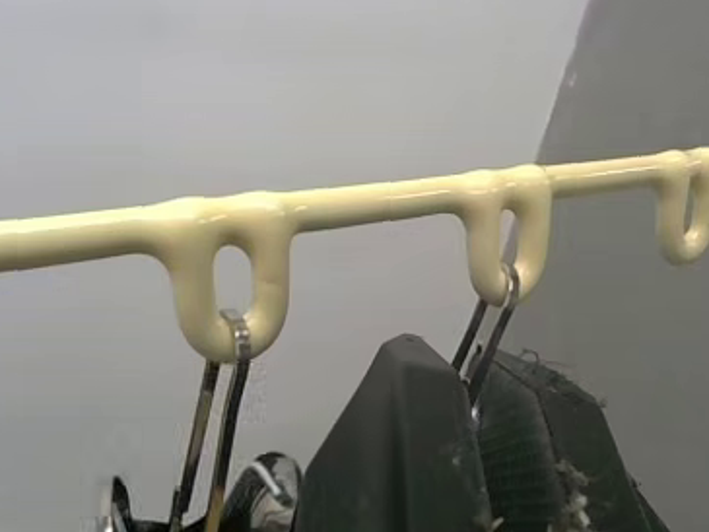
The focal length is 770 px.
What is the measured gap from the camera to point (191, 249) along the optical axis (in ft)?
0.306

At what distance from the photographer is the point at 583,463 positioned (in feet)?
0.235

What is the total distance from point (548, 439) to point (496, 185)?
4.2 cm

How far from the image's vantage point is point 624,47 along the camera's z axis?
0.887 meters

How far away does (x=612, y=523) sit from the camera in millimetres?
65

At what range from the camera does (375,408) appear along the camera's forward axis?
0.077m

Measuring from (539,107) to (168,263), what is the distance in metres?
0.966

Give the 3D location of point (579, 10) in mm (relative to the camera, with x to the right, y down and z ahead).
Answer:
(283, -319, 972)

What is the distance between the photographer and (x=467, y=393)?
79 mm

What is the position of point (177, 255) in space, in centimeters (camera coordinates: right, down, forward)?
(-2.1, -0.1, 9.3)

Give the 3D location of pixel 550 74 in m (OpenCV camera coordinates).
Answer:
(0.251, -0.243, 0.988)

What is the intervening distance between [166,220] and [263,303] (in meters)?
0.016

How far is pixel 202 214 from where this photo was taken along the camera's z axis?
0.095 m

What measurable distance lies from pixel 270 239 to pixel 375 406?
3.0cm

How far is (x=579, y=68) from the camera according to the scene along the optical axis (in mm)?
965

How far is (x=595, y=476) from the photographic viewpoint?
0.070m
